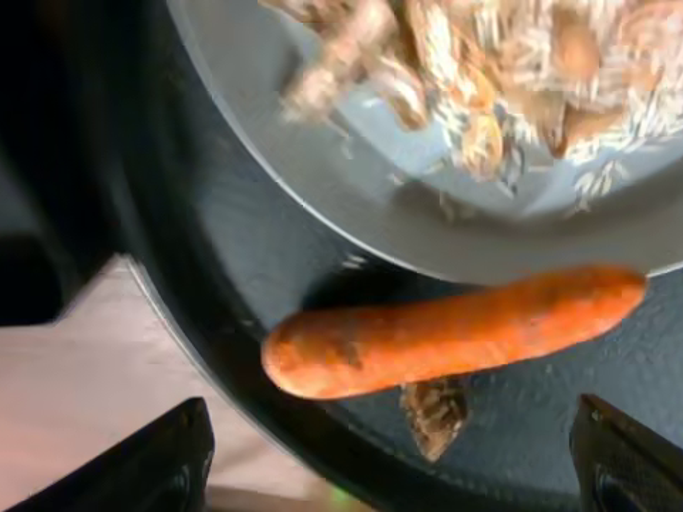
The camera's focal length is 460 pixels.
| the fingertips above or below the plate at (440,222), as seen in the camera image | Below |
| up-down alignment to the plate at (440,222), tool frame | Up by 1.2 cm |
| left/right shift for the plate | Right by 1.6 cm |
